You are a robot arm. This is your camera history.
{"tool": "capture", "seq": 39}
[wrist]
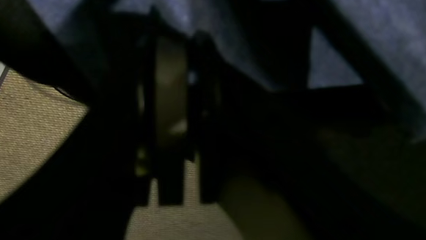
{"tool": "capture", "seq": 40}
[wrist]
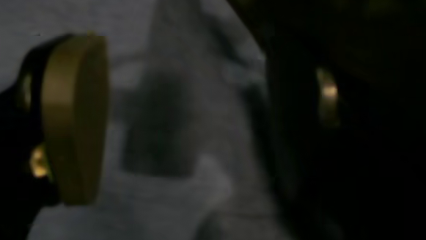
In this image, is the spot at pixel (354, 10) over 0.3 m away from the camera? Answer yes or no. no
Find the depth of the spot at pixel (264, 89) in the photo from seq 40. 0.160 m
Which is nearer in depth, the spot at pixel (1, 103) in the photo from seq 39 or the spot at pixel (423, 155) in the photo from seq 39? the spot at pixel (423, 155) in the photo from seq 39
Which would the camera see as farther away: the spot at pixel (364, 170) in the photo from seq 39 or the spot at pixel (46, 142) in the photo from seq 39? the spot at pixel (46, 142) in the photo from seq 39
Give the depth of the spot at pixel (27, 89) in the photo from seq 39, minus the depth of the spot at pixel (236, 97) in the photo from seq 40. 0.839 m
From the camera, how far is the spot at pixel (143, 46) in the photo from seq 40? 0.162 m
